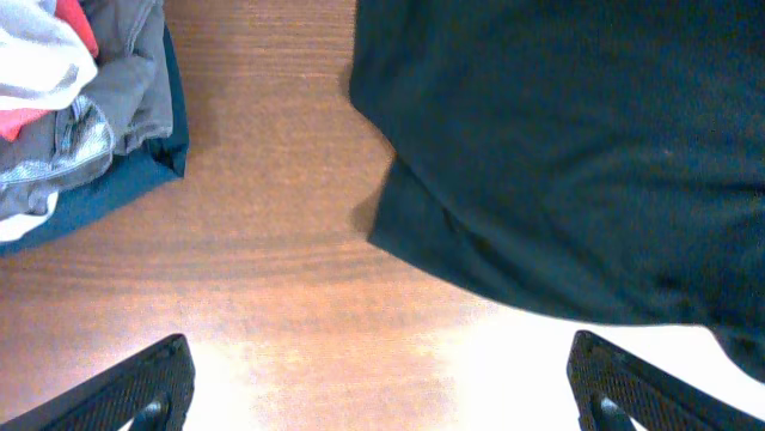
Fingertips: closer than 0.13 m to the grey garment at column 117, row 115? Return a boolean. false
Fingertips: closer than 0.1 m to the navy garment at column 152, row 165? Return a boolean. false
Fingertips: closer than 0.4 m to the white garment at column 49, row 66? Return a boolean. true
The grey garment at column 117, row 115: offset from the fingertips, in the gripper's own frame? left 0.164 m / up 0.024 m / forward 0.169 m
